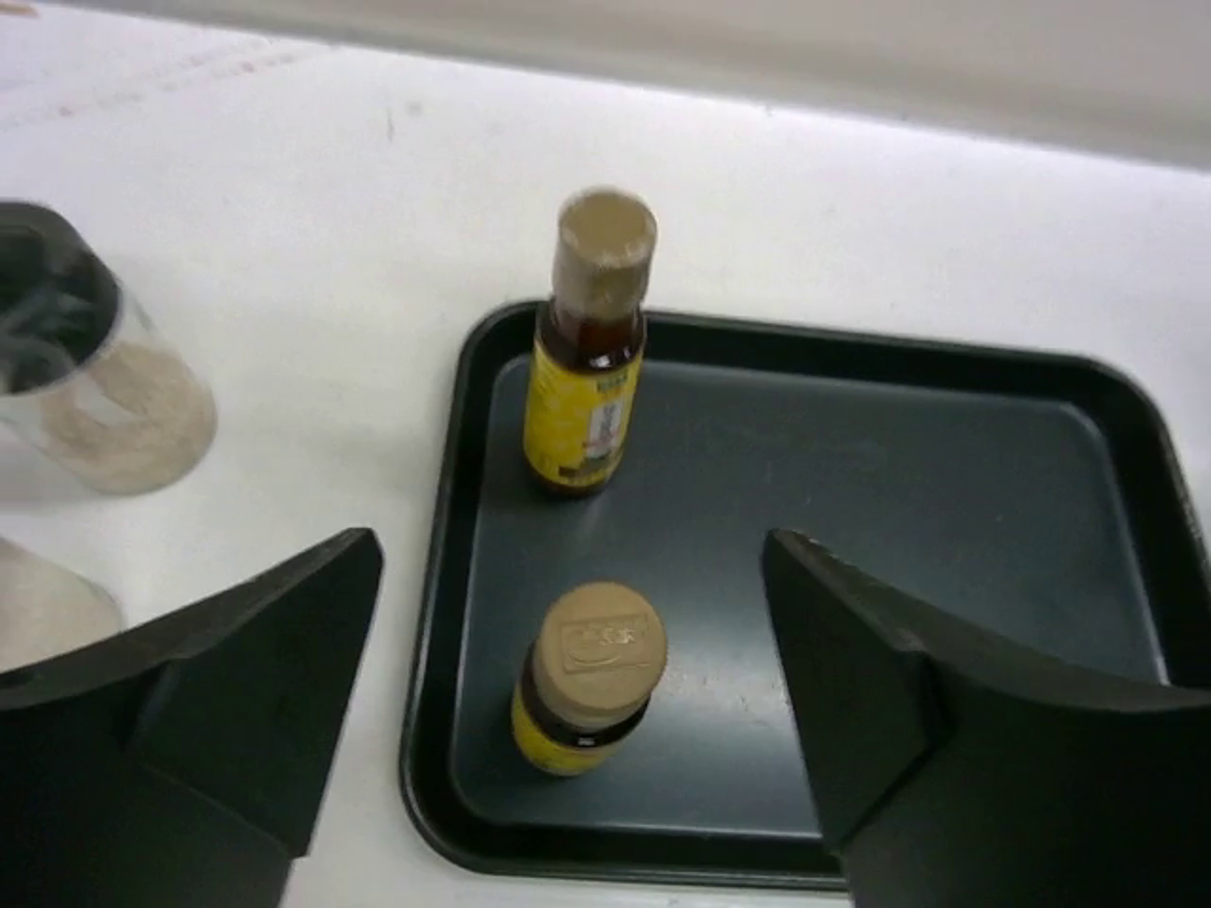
Prompt: Width of the tan bottle cap at column 602, row 647 please.
(A) 14 mm (B) 27 mm (C) 7 mm (D) 54 mm
Response: B

Prompt: Give me the width of the slim yellow-labelled bottle at column 591, row 335, please.
(A) 24 mm (B) 11 mm (C) 36 mm (D) 17 mm
Response: C

Prompt: Depth estimate for the tan bottle cap at column 602, row 647, please.
(A) 37 mm (B) 77 mm (C) 158 mm (D) 327 mm
Response: C

Prompt: The slim yellow-labelled bottle at column 591, row 335 and the black tray at column 1003, row 483: distance?
(A) 347 mm (B) 494 mm (C) 244 mm
Response: C

Prompt: Let me know the depth of the black tray.
(A) 673 mm (B) 1259 mm (C) 2357 mm (D) 359 mm
Response: D

